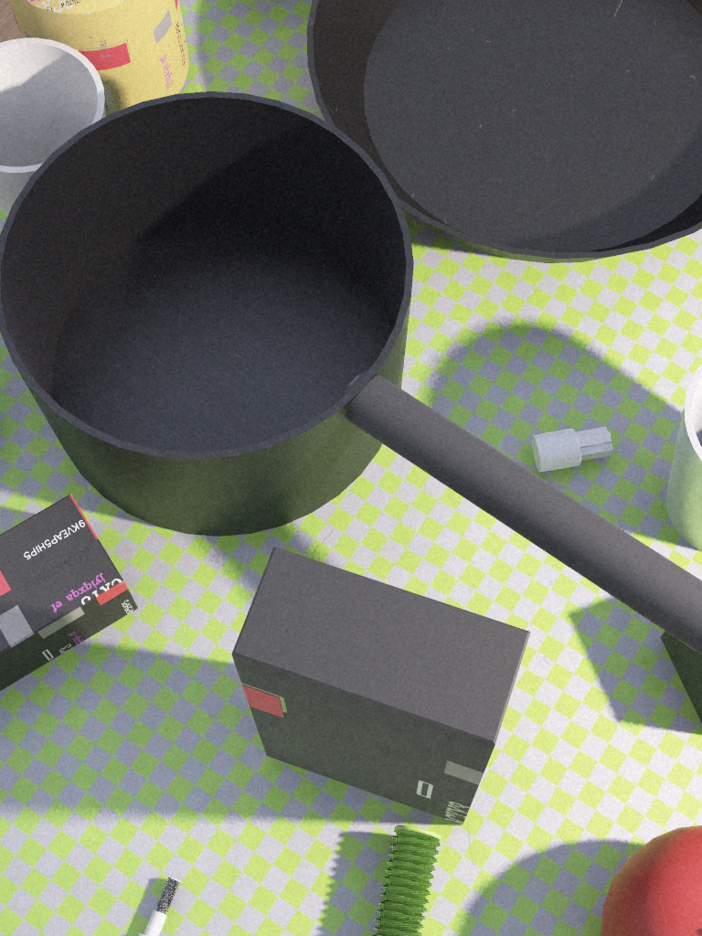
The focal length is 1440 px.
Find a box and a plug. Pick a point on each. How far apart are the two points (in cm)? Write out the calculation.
Box: at (376, 683), depth ~ 44.4 cm
Plug: at (569, 447), depth ~ 63.7 cm
Gap across the image ~ 11.7 cm
Depth gap = 63.7 - 44.4 = 19.3 cm
Total distance = sqrt(gap across the image**2 + depth gap**2) = sqrt(11.7**2 + 19.3**2) = 22.6 cm
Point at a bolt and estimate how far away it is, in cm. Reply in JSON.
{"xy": [162, 909], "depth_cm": 57.2}
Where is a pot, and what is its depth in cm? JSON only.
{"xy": [253, 332], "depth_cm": 67.2}
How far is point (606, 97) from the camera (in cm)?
71.9
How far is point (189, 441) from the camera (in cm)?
65.1
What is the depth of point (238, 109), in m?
0.618
